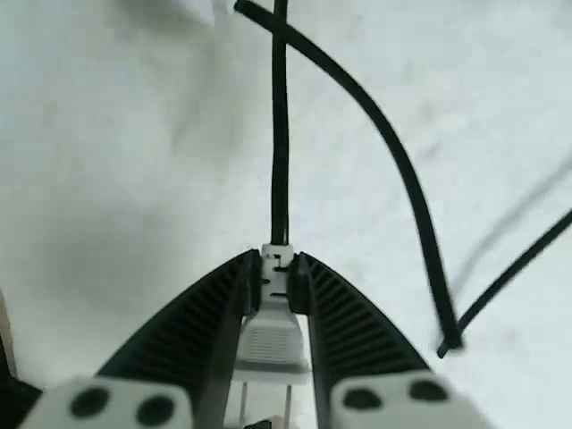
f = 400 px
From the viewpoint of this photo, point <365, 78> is 162 mm away.
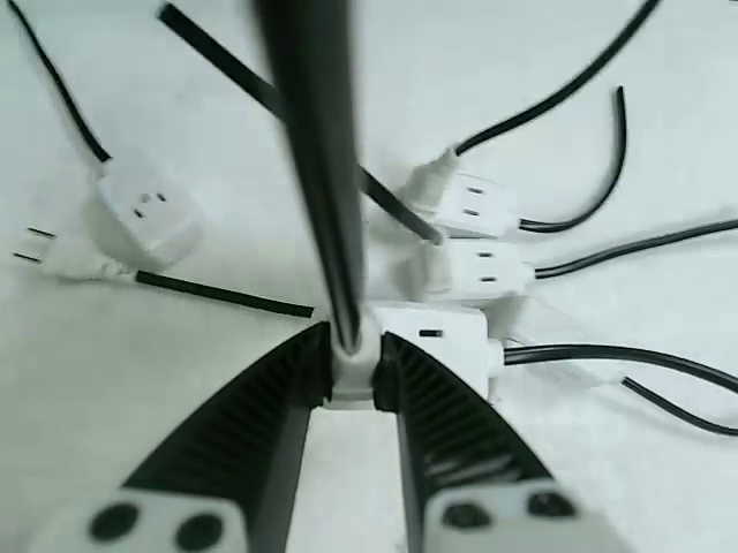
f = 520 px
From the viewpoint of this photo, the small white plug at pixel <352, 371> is 128 mm away.
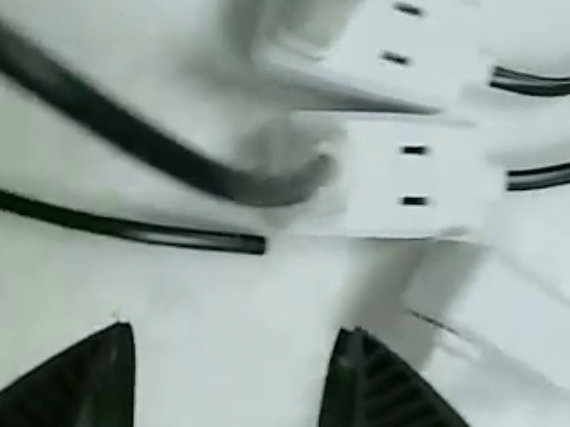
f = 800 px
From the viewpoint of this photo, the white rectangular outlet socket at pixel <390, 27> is 183 mm away.
